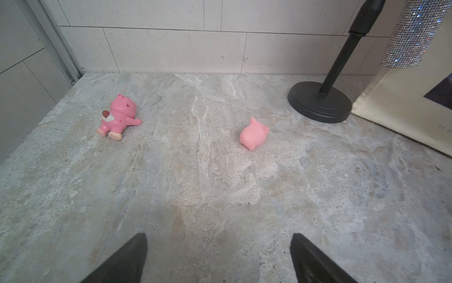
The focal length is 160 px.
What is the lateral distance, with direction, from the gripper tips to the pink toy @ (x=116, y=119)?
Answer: From here, 15 cm left.
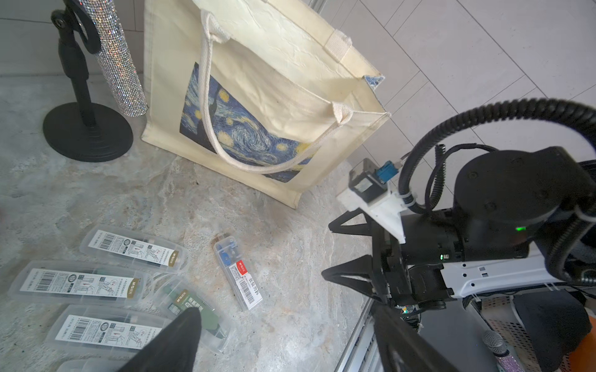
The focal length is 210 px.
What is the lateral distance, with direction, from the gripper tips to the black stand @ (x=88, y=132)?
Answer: From here, 33 cm left.
